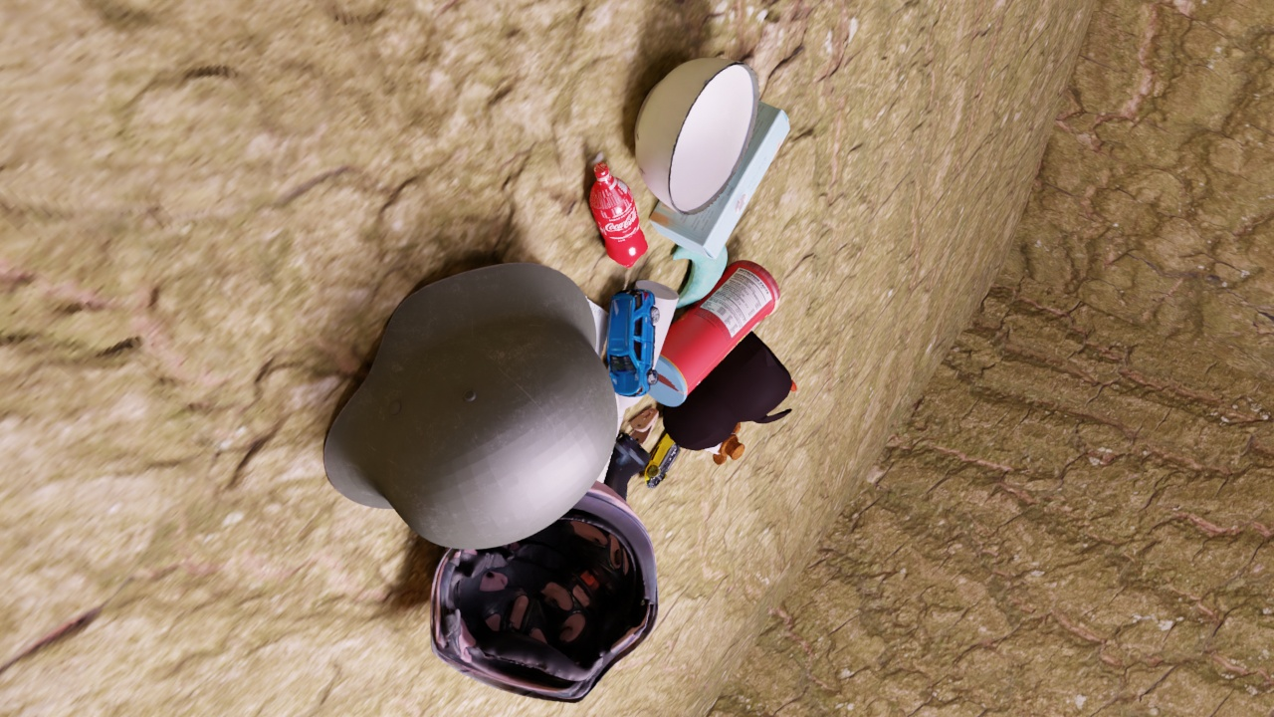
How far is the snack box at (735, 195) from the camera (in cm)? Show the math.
Opposite edges: (761, 102), (679, 246)
Actual size parallel to the image plane ≈ 18.1 cm
Size in pixels = sqrt((761 - 679)^2 + (246 - 102)^2) = 166 px
Focal length ≈ 910 px
Depth = focal length * actual size / size in pixels = 910 * 18.1 / 166 = 99.2 cm
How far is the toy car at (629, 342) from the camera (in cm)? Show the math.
Opposite edges: (635, 287), (625, 397)
Actual size parallel to the image plane ≈ 12.0 cm
Size in pixels = sqrt((635 - 625)^2 + (397 - 287)^2) = 110 px
Depth = focal length * actual size / size in pixels = 910 * 12.0 / 110 = 99.3 cm
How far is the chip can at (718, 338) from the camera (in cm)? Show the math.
Opposite edges: (769, 272), (648, 394)
Actual size parallel to the image plane ≈ 22.1 cm
Size in pixels = sqrt((769 - 648)^2 + (394 - 272)^2) = 172 px
Depth = focal length * actual size / size in pixels = 910 * 22.1 / 172 = 116.9 cm
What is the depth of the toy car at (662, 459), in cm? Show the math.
Opposite edges: (674, 441), (647, 486)
Actual size parallel to the image plane ≈ 7.7 cm
Size in pixels = sqrt((674 - 647)^2 + (486 - 441)^2) = 52 px
Depth = focal length * actual size / size in pixels = 910 * 7.7 / 52 = 134.8 cm
